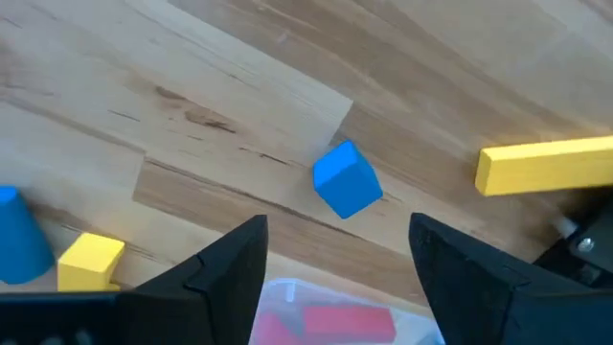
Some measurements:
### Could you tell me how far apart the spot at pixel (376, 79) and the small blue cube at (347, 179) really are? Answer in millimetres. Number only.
61

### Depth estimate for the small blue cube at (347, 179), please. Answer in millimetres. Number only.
176

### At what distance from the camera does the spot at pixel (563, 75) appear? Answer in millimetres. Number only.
182

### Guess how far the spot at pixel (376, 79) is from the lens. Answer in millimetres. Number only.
180

